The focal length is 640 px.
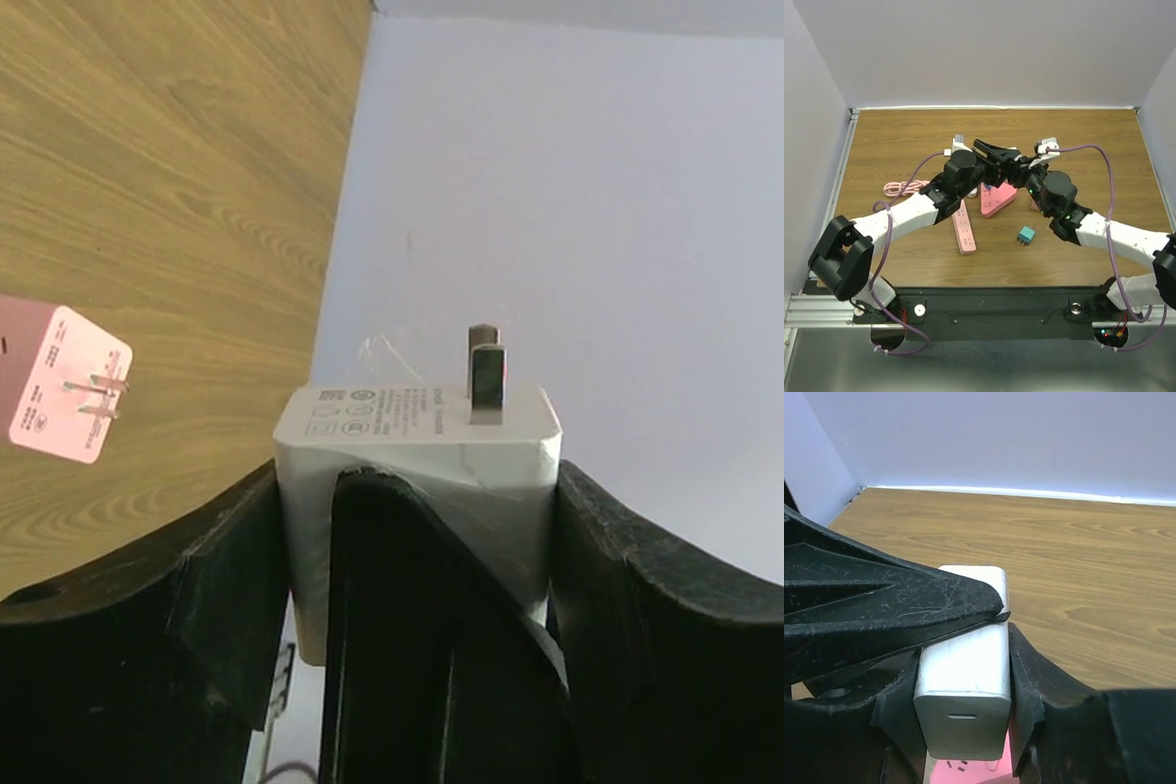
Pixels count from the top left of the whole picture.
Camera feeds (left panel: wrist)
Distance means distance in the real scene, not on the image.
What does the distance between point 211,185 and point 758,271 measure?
0.541 m

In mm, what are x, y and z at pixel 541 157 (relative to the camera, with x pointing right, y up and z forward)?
(166, 259, 697)

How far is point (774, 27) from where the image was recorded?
2.061 ft

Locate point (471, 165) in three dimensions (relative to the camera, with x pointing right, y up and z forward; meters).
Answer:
(0.090, 0.254, 0.714)

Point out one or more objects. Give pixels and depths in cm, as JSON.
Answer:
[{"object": "pink cube adapter", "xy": [27, 384], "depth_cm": 26.5}, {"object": "white plug", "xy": [419, 428], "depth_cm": 12.1}]

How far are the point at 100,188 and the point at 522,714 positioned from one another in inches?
13.99

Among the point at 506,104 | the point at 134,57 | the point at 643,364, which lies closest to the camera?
the point at 134,57

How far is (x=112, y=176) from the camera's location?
37.6 cm

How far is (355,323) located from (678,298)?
0.356m

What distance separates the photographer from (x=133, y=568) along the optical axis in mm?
88

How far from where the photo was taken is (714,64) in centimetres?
65.7

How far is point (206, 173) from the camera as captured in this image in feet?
1.515

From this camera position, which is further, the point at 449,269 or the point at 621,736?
the point at 449,269

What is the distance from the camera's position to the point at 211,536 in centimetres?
10.0

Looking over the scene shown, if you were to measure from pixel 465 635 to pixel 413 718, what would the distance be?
2.2 centimetres

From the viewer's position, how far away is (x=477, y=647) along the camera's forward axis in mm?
117

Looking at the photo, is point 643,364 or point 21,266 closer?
point 21,266

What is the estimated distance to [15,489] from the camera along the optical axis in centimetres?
34.7
